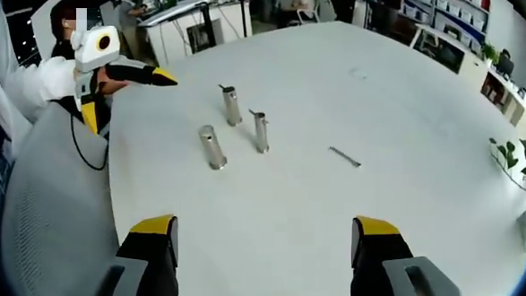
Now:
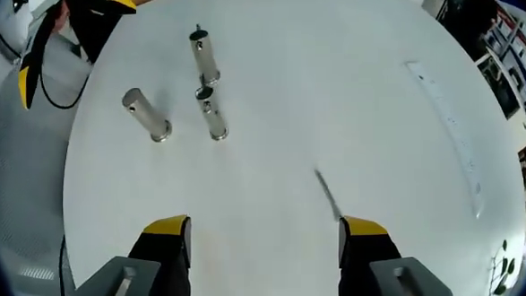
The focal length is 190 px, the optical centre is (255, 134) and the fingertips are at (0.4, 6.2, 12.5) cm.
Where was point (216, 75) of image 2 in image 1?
[239, 120]
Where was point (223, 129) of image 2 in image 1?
[266, 144]
